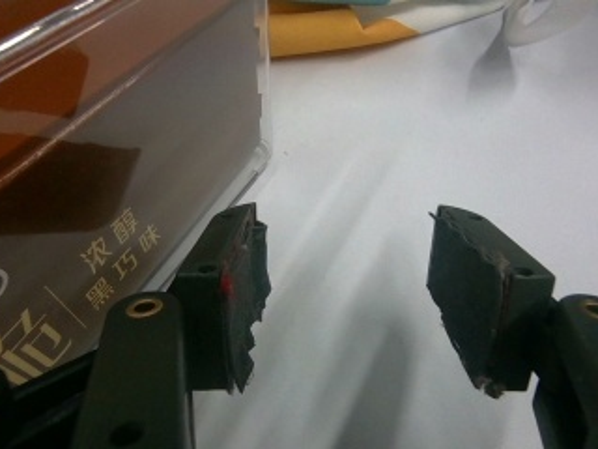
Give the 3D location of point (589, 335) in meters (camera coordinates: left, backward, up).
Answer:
(-0.044, -0.059, -0.017)

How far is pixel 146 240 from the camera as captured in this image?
111mm

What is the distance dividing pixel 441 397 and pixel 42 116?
112 mm

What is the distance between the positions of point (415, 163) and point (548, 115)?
72mm

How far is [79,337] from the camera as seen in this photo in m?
0.097

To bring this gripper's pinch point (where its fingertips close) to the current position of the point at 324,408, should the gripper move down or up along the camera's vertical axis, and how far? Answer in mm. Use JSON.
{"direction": "down", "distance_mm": 46}

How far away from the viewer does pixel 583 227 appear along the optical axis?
0.142 m

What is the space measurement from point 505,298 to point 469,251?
0.042 feet

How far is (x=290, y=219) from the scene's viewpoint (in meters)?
0.141

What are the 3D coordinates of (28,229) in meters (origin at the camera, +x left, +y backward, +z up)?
(0.050, -0.076, -0.001)

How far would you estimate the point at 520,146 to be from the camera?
0.542 feet

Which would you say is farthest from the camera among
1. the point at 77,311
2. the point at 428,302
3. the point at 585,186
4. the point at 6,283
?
the point at 585,186

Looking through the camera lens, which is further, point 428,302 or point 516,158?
point 516,158

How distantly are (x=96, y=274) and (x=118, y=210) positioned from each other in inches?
0.65

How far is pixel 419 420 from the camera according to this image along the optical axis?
0.345ft

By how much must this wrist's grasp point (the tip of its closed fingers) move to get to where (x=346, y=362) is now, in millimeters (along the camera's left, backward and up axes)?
(-1, -2, -36)

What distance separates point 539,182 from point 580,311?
0.106 metres

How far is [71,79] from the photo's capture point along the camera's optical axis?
0.235 ft

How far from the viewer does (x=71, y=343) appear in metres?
0.097

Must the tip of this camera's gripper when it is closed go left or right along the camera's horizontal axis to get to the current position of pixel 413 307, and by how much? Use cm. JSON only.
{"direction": "right", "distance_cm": 2.3}

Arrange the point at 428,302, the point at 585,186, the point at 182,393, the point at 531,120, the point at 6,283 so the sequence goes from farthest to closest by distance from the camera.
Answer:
the point at 531,120, the point at 585,186, the point at 428,302, the point at 6,283, the point at 182,393

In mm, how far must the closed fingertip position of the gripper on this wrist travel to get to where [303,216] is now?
33

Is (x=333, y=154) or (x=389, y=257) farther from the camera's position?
(x=333, y=154)

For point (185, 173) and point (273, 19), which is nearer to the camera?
point (185, 173)

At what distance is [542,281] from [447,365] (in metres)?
0.055

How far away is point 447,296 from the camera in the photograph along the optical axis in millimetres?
88

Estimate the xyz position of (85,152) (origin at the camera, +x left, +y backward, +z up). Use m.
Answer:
(0.042, -0.081, 0.014)
